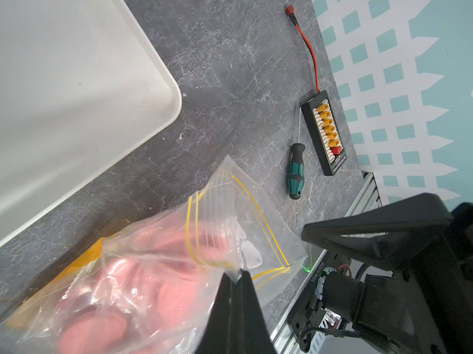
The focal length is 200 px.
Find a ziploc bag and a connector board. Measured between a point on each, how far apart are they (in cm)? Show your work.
Ziploc bag: at (129, 300), depth ~ 17.3 cm
Connector board: at (317, 112), depth ~ 36.3 cm
Difference in the image plane ~ 31.8 cm
Depth difference = 36.3 - 17.3 = 19.0 cm
Straight-line distance = sqrt(difference in the image plane**2 + depth difference**2) = sqrt(31.8**2 + 19.0**2) = 37.0 cm
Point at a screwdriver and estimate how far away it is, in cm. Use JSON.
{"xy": [295, 178], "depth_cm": 31.8}
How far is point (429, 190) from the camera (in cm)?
45.5
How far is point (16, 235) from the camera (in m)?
0.15
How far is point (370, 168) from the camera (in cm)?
52.5
